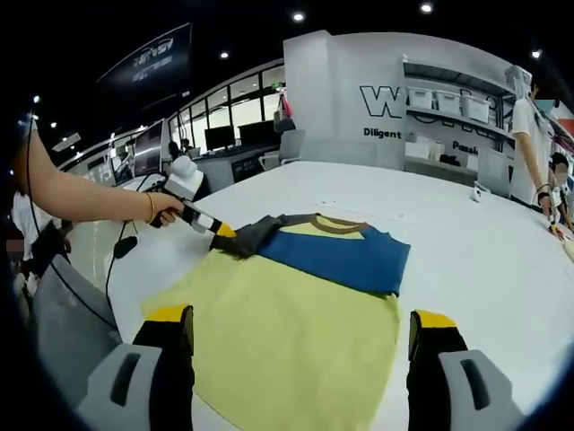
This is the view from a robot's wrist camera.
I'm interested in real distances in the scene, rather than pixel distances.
Q1. Distance, pixel (x=298, y=146) to pixel (x=277, y=128)? No need to be exact.
A1. about 60 cm

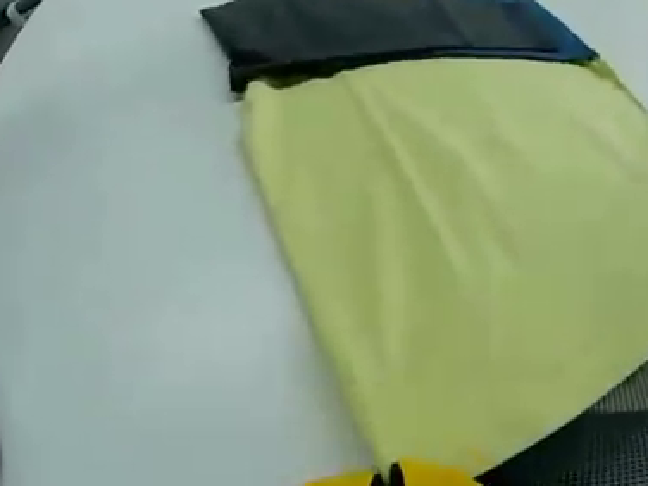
Q2. Distance, pixel (x=497, y=454) to pixel (x=226, y=433)? No need to be exact.
A2. about 12 cm

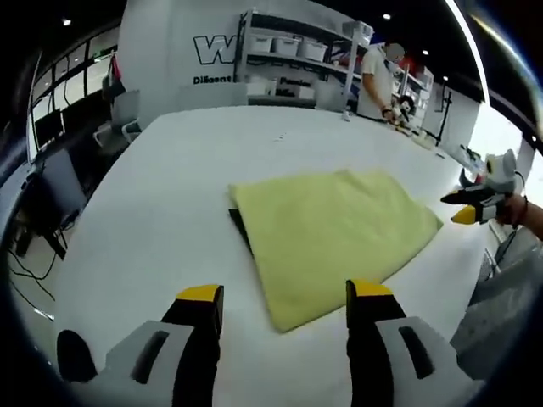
Q3. Distance, pixel (x=308, y=302) to pixel (x=246, y=304)? No need to be exact.
A3. about 6 cm

